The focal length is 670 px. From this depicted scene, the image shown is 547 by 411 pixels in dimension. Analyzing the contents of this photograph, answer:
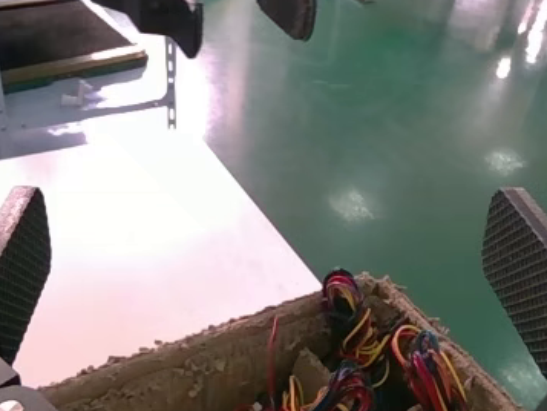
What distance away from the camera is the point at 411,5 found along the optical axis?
339.0 centimetres

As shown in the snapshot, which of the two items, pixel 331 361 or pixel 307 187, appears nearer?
pixel 331 361

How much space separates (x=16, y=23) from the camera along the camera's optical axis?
208.7 centimetres

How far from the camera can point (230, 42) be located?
2.987 metres

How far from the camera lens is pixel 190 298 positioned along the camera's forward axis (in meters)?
0.829

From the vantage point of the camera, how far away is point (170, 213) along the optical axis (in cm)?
96.5

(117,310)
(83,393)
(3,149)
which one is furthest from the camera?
(3,149)

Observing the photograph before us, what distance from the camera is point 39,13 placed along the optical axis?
7.083ft

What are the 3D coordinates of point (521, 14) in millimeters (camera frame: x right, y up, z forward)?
(1212, 941, 3325)

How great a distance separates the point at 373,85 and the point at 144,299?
6.564 ft

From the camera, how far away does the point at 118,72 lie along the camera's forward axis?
1927 millimetres

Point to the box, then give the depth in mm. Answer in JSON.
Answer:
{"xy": [333, 390], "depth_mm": 430}

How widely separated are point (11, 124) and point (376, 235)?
1042 mm

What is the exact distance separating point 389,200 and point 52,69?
105.2cm

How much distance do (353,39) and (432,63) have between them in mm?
394

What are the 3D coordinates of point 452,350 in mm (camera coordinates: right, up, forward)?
(117, -95, 456)

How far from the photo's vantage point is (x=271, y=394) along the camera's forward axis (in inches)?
18.56

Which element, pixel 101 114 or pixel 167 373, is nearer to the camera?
pixel 167 373
